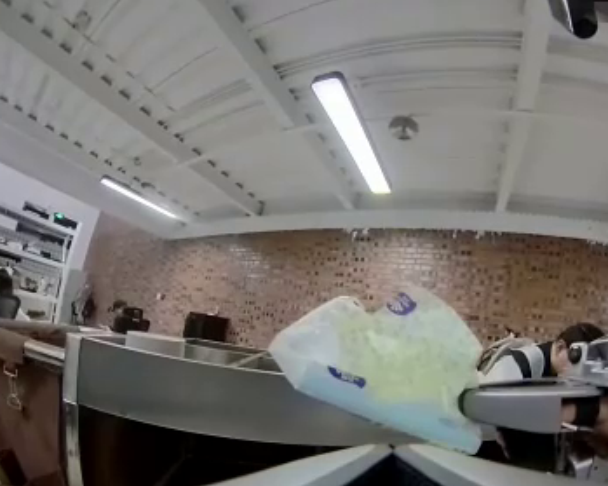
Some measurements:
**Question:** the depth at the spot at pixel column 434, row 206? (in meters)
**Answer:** 2.547 meters

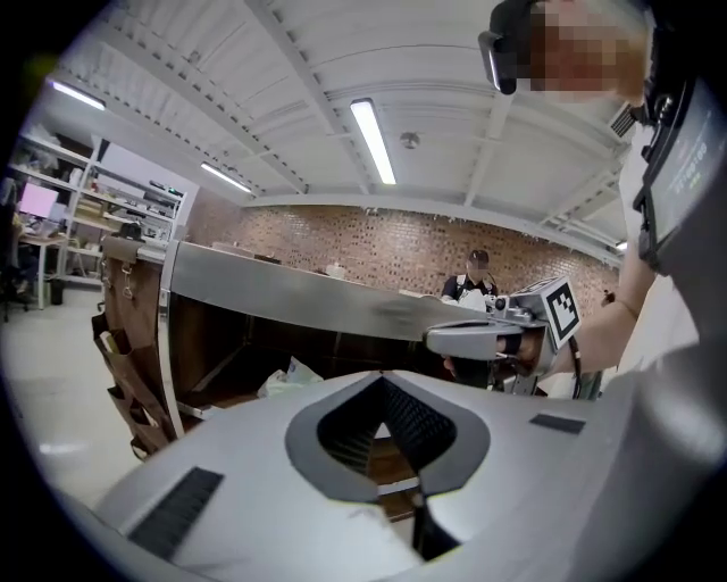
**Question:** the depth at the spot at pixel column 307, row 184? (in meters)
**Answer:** 2.956 meters

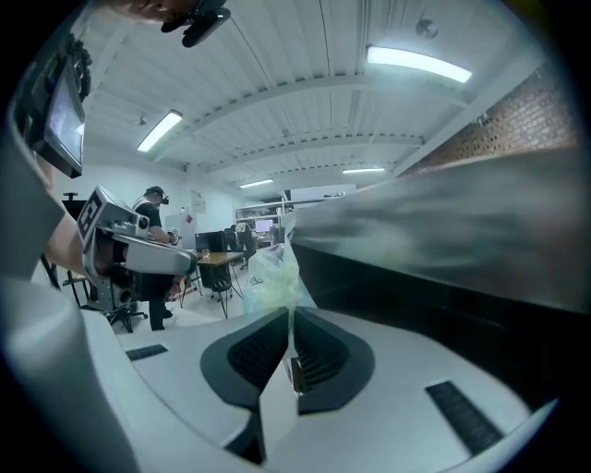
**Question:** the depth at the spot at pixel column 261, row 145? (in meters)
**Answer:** 2.558 meters

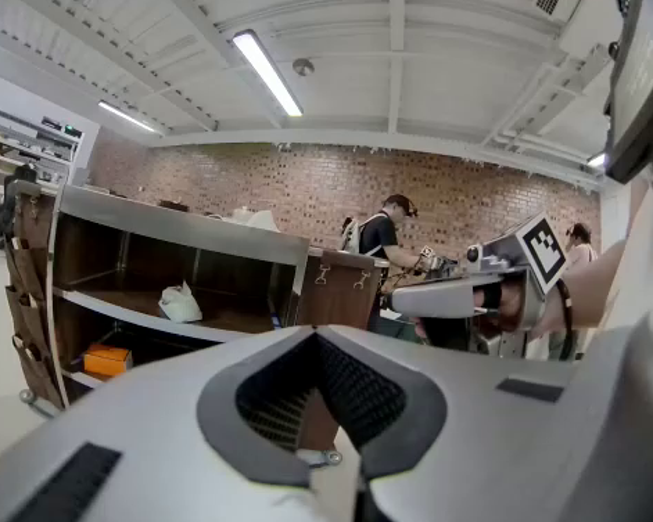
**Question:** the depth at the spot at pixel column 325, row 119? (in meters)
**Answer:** 2.443 meters

